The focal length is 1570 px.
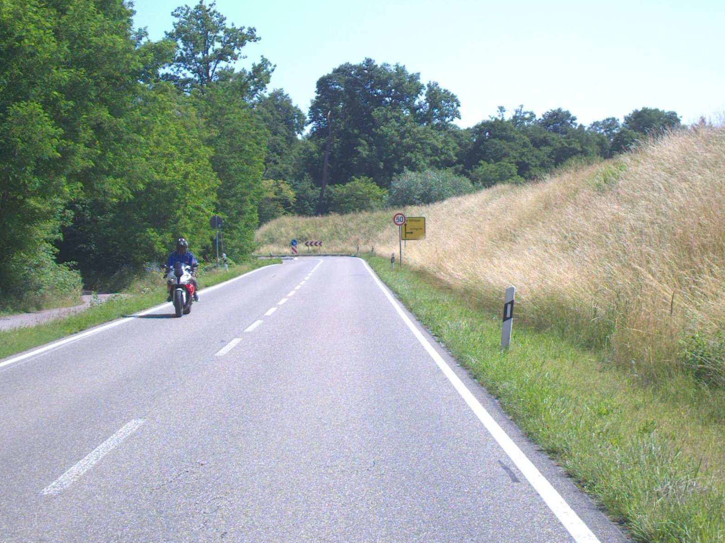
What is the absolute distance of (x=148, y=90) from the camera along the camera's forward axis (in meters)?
52.2

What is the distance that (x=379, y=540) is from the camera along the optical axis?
26.8ft

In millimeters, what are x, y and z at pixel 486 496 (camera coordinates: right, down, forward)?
(744, 1348, 9491)

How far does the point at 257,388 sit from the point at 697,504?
337 inches

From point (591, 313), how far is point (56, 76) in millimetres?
26501

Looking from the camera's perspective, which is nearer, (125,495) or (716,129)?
(125,495)

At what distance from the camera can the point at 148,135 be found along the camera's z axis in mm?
50700

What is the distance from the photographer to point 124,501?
9.22m

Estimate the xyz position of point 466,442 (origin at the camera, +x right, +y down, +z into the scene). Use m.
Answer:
(0.80, 1.30, 12.04)

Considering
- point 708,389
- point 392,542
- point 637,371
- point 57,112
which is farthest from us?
point 57,112

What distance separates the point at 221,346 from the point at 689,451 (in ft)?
41.7

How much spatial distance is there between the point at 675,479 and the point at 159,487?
3127mm

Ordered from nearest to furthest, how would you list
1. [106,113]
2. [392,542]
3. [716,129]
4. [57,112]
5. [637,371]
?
[392,542]
[637,371]
[716,129]
[57,112]
[106,113]

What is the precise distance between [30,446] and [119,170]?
4010cm

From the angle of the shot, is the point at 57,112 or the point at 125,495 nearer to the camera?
the point at 125,495

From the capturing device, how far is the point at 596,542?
8.10 metres

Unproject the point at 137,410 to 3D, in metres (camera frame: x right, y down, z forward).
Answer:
(-2.02, 1.25, 14.14)

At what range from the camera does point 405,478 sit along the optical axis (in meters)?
10.2

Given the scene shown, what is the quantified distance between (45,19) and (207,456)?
1453 inches

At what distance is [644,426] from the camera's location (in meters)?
12.5

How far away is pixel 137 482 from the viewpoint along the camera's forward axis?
9942mm

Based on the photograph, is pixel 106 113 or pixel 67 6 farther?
pixel 67 6

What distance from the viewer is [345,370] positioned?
18.6 m
